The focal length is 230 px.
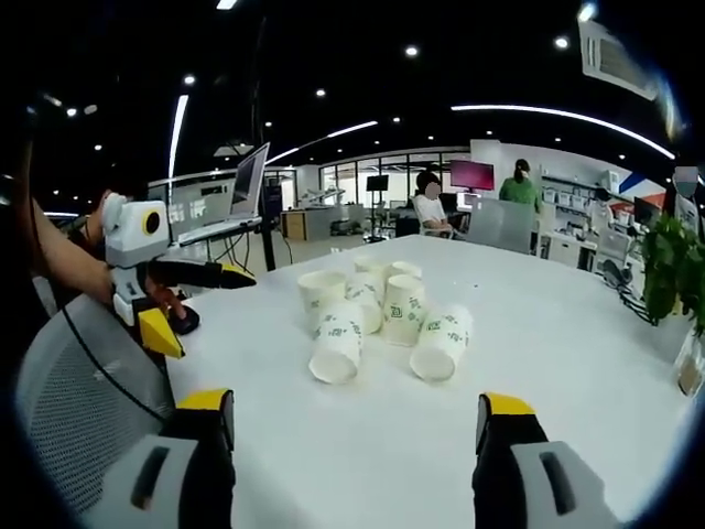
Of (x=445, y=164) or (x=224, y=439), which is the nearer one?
(x=224, y=439)

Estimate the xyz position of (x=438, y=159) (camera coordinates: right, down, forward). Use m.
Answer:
(2.043, -2.993, 4.729)

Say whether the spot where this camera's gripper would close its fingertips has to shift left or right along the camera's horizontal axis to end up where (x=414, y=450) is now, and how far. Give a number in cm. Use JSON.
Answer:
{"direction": "right", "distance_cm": 4.2}

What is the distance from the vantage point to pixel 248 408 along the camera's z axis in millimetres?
204

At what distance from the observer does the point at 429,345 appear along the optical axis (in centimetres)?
22.9

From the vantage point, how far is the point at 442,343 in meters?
0.23

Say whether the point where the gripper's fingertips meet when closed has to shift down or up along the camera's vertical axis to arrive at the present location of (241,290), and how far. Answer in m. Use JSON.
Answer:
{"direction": "up", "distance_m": 0.039}

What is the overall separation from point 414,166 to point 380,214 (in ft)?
5.13

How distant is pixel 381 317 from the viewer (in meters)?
0.33

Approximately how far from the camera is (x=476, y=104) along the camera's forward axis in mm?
2285

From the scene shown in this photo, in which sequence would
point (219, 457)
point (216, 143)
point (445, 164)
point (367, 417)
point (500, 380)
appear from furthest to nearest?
point (445, 164) > point (216, 143) > point (500, 380) > point (367, 417) > point (219, 457)

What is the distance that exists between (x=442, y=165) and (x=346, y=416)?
579.5cm

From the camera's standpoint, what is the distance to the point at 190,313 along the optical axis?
0.36 metres

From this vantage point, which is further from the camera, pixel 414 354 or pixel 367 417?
pixel 414 354

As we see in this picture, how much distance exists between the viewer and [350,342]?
0.24 m

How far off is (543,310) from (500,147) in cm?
501.7

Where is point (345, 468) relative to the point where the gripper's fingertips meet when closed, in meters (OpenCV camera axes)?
(-0.018, 0.096, 0.018)

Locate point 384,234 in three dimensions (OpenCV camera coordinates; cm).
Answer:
(68.9, -109.7, 502.6)

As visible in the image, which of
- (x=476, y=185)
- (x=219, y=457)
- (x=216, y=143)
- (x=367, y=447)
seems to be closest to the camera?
(x=219, y=457)

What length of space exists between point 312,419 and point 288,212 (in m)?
5.53

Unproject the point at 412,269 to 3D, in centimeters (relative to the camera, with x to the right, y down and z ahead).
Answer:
(9.5, -2.3, 36.8)

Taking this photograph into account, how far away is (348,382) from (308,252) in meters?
4.03

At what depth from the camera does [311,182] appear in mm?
5390

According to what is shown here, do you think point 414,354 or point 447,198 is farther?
point 447,198

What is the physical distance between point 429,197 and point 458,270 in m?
1.65

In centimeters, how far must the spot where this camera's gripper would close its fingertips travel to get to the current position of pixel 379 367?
15.5

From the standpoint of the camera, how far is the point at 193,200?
4.63 m
